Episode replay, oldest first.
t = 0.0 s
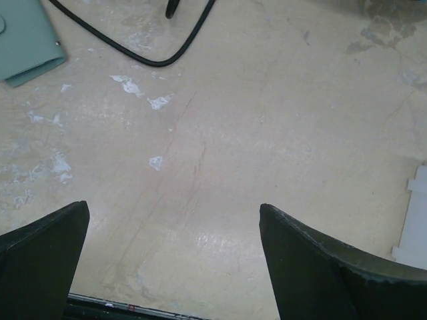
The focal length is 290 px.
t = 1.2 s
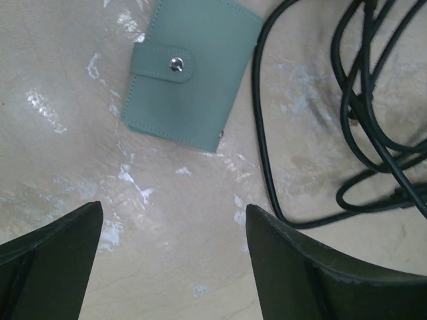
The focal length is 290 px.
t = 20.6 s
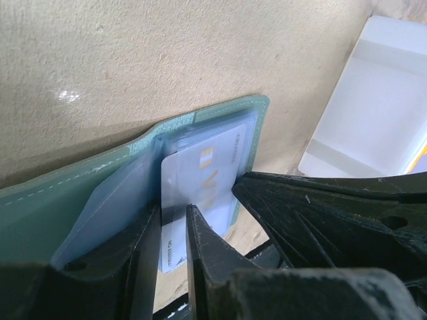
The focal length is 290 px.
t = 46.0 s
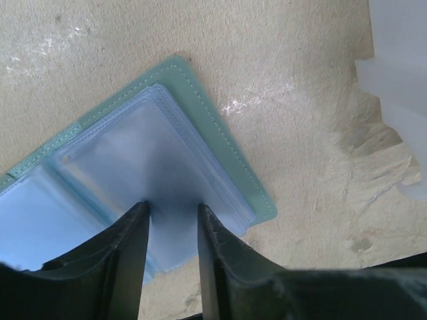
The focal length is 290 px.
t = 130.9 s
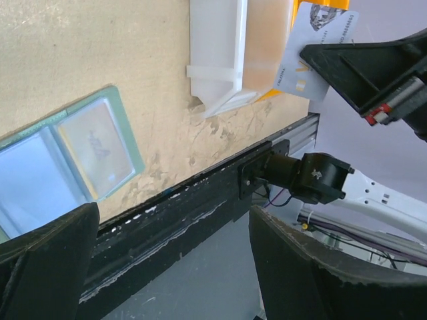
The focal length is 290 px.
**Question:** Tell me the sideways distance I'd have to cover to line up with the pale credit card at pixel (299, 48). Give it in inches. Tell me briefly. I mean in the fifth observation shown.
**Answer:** For the pale credit card at pixel (299, 48): 4.7 inches right.

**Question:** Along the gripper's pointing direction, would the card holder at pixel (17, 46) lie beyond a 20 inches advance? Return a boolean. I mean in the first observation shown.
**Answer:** False

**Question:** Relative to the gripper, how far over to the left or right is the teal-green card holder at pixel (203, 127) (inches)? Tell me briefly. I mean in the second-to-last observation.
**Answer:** 0.6 inches right, approximately.

